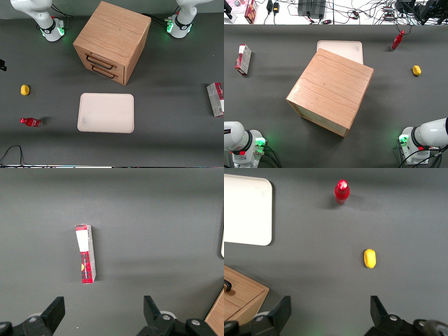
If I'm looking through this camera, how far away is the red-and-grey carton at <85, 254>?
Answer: ~47.7 cm
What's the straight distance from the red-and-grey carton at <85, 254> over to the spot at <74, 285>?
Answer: ~16.6 cm
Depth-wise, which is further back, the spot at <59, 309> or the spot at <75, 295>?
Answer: The spot at <75, 295>
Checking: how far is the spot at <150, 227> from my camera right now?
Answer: ~51.3 cm
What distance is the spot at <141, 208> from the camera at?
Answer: ~49.8 cm
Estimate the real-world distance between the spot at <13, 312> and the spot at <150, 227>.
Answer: ~67.6 cm
